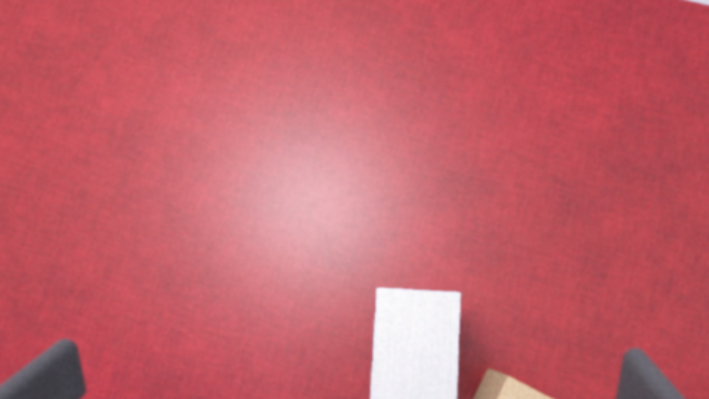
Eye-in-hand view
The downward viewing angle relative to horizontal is 74°.
